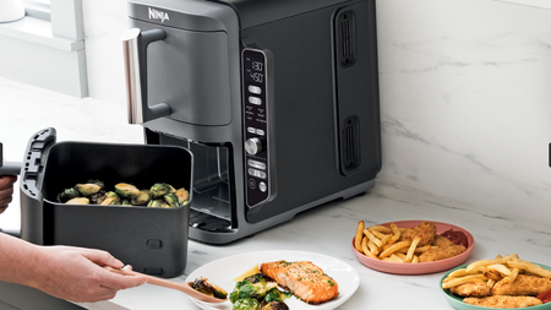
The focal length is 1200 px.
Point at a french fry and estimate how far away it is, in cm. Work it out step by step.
Position in the image: (490, 261)
Endpoints: (467, 267), (517, 255)
Size in pixels = sqrt((517 - 467)^2 + (267 - 255)^2) = 51 px
Actual size ≈ 7.9 cm
Depth = focal length * actual size / size in pixels = 1200 * 7.9 / 51 = 185.9 cm
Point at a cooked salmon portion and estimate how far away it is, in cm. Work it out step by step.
Position in the image: (303, 279)
Endpoints: (262, 264), (338, 294)
Size in pixels = sqrt((338 - 262)^2 + (294 - 264)^2) = 82 px
Actual size ≈ 12.6 cm
Depth = focal length * actual size / size in pixels = 1200 * 12.6 / 82 = 184.4 cm
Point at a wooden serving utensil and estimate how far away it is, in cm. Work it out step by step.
Position in the image: (170, 284)
Endpoints: (104, 266), (227, 299)
Size in pixels = sqrt((227 - 104)^2 + (299 - 266)^2) = 127 px
Actual size ≈ 19.0 cm
Depth = focal length * actual size / size in pixels = 1200 * 19.0 / 127 = 179.5 cm
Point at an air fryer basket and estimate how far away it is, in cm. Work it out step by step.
Position in the image: (112, 222)
Endpoints: (21, 179), (187, 223)
Size in pixels = sqrt((187 - 21)^2 + (223 - 179)^2) = 172 px
Actual size ≈ 27.1 cm
Depth = focal length * actual size / size in pixels = 1200 * 27.1 / 172 = 189.1 cm
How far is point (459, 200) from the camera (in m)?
2.220
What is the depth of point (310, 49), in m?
2.038
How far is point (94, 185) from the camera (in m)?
1.979
